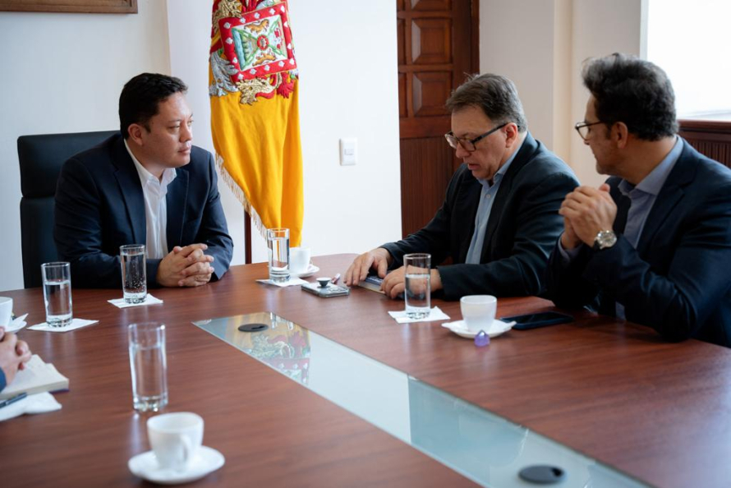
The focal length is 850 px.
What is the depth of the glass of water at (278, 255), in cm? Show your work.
Edges: (277, 228), (278, 282)
True size across the line of sight ≈ 15.3 cm
Size in pixels = √((278 − 277)² + (282 − 228)²) = 54 px
Depth = focal length × true size ÷ size in pixels = 850 × 15.3 ÷ 54 = 240.8 cm
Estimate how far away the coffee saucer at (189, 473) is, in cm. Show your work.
Edges: (129, 470), (225, 462)
True size across the line of sight ≈ 12.5 cm
Size in pixels = √((225 − 129)² + (470 − 462)²) = 96 px
Depth = focal length × true size ÷ size in pixels = 850 × 12.5 ÷ 96 = 110.7 cm
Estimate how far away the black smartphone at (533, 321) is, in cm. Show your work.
Edges: (501, 319), (572, 318)
True size across the line of sight ≈ 15.5 cm
Size in pixels = √((572 − 501)² + (319 − 318)²) = 71 px
Depth = focal length × true size ÷ size in pixels = 850 × 15.5 ÷ 71 = 185.6 cm
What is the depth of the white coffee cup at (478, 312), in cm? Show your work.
Edges: (476, 295), (476, 334)
True size across the line of sight ≈ 8.1 cm
Size in pixels = 334 − 295 = 39 px
Depth = focal length × true size ÷ size in pixels = 850 × 8.1 ÷ 39 = 176.5 cm
